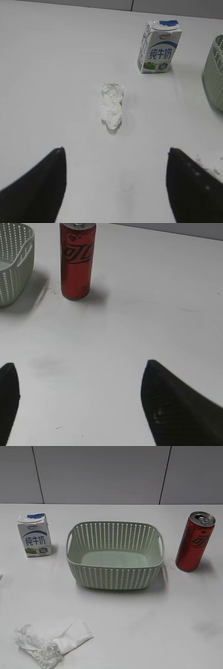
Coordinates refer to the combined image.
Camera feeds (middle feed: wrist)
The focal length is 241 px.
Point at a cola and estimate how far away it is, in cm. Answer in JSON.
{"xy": [78, 260], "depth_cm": 37.9}
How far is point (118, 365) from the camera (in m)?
0.363
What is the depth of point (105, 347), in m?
0.382
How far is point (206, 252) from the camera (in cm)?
56.7
